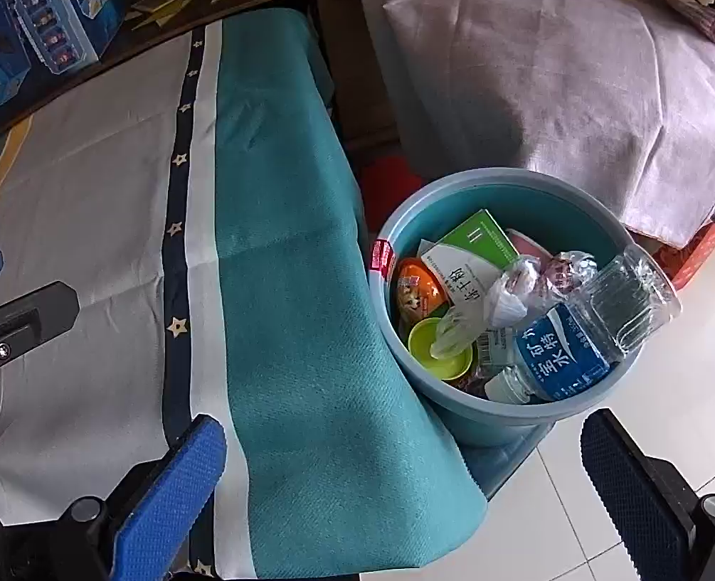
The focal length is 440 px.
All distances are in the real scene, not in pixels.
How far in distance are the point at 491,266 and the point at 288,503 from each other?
25.2 centimetres

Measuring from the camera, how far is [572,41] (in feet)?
1.299

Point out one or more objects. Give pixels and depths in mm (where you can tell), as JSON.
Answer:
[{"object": "orange wrapper", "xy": [419, 281], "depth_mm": 373}, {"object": "plastic water bottle", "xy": [573, 346]}, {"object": "blue-grey bin", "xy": [484, 417], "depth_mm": 280}, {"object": "lime-green cap", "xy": [438, 346], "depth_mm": 344}]

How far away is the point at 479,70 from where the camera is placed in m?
0.424

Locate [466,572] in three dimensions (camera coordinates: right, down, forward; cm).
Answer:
(15.8, 43.9, 56.0)

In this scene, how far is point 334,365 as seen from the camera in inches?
10.16

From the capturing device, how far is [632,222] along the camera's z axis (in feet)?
1.433

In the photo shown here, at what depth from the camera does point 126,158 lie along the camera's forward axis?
1.331ft

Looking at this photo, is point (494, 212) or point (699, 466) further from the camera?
point (699, 466)

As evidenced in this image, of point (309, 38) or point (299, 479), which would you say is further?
point (309, 38)

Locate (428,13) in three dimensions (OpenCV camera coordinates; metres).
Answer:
(0.085, -0.369, 0.490)

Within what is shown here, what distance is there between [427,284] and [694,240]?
1.779ft

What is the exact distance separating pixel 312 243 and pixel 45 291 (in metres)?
0.199

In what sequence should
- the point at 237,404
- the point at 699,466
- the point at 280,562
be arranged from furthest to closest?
the point at 699,466, the point at 237,404, the point at 280,562

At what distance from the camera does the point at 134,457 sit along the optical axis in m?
0.243

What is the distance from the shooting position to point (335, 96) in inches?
28.87

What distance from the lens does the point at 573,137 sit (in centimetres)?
37.7

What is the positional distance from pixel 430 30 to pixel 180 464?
1.814ft
